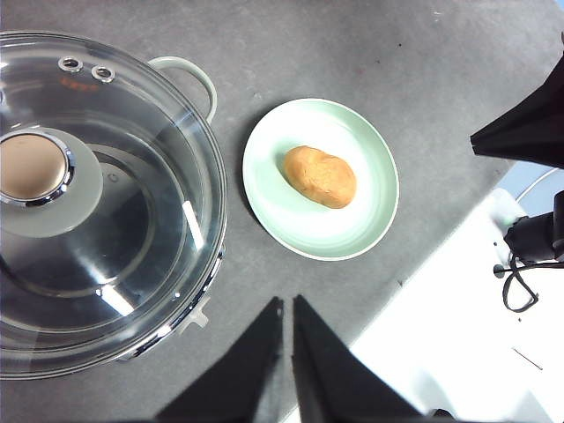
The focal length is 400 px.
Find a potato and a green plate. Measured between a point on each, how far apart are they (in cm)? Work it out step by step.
Potato: at (318, 174), depth ≈ 45.4 cm
Green plate: at (320, 233), depth ≈ 48.8 cm
Gap across the image ≈ 6.9 cm
Depth gap = 48.8 − 45.4 = 3.4 cm
Total distance = √(gap across the image² + depth gap²) = √(6.9² + 3.4²) = 7.7 cm
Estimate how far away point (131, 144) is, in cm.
38.6
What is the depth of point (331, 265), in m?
0.484
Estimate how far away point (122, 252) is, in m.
0.374
